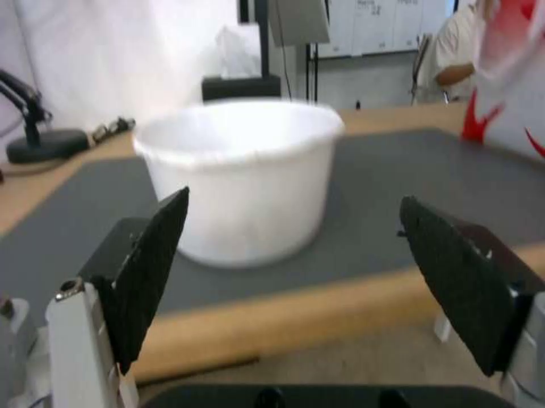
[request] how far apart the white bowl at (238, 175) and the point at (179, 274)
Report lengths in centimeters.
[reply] They're about 10.5 centimeters apart.
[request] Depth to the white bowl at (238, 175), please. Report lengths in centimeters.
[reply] It's about 23.3 centimeters away.
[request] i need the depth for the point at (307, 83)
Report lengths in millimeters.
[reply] I'd estimate 2670 millimeters.
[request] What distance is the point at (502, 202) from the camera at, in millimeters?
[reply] I'd estimate 371 millimeters.
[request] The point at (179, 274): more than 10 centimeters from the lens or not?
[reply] Yes
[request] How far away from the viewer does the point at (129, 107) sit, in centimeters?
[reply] Depth: 76.7 centimeters.
